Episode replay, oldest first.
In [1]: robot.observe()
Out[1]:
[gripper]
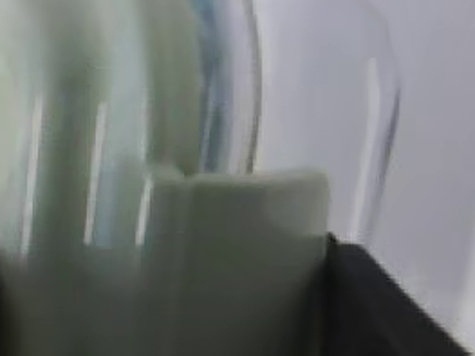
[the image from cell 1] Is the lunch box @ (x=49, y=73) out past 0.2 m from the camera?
no
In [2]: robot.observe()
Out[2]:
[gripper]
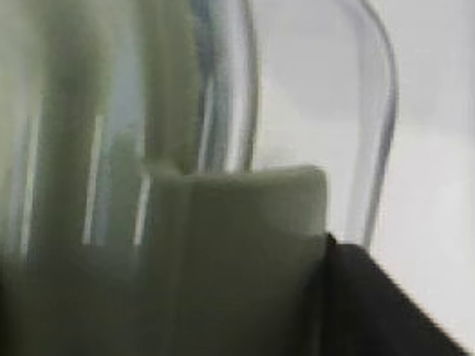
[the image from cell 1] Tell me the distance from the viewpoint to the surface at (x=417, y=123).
Somewhere near 0.187 m.
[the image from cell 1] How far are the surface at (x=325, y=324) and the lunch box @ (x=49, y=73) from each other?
That's roughly 0.044 m.
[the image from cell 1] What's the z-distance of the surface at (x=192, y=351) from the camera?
Depth: 0.101 m.
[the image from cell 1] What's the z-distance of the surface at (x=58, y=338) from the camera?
Its depth is about 0.105 m.
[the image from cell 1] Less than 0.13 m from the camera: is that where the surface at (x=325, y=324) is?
yes
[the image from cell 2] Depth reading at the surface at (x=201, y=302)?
About 0.101 m.
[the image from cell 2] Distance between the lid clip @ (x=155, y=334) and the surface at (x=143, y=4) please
Roughly 0.037 m in a straight line.
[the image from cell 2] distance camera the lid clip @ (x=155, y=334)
The camera is 0.100 m from the lid clip @ (x=155, y=334).
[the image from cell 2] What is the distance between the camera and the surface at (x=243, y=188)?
The camera is 0.100 m from the surface at (x=243, y=188).
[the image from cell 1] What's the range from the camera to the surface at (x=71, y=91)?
The camera is 0.100 m from the surface at (x=71, y=91).
